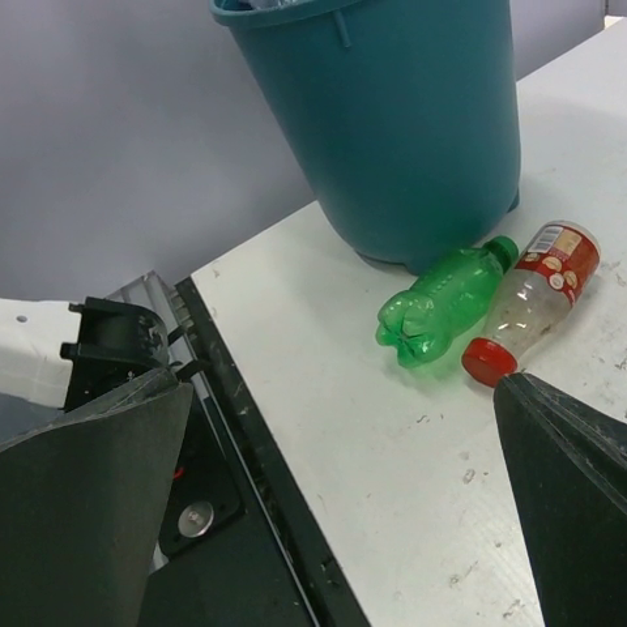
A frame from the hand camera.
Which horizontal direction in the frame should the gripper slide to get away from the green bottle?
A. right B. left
B. left
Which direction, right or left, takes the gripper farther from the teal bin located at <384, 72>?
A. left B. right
A. left
